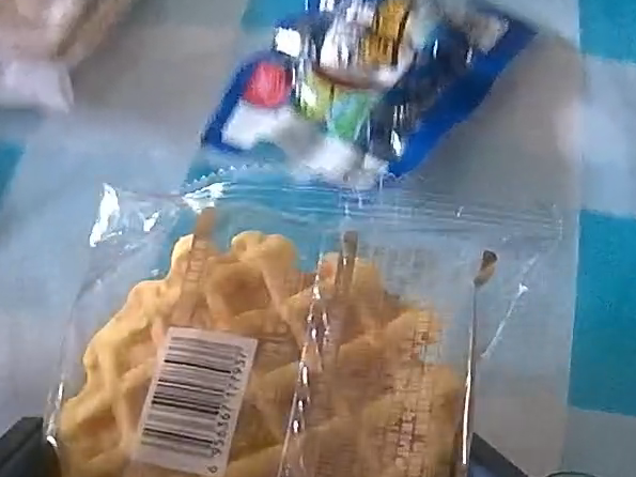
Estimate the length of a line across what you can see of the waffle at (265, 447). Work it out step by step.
Physical span ≈ 6.5 cm
Endpoints: (56, 419), (449, 472)
Span in the image = √((449 - 56)² + (472 - 419)²) = 397 px
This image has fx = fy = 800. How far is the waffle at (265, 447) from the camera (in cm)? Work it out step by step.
Depth = focal length · physical span / span in the image = 800 · 6.5 / 397 = 13.1 cm
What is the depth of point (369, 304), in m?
0.13
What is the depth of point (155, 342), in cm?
13.3
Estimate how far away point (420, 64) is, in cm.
22.1
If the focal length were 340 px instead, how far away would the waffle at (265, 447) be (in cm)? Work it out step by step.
Depth = focal length · physical span / span in the image = 340 · 6.5 / 397 = 5.6 cm
